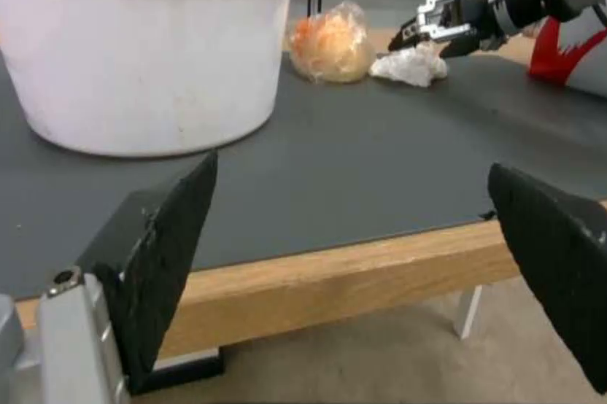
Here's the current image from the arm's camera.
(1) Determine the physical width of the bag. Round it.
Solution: Somewhere near 9 centimetres.
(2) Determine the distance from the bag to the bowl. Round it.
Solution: Approximately 24 centimetres.
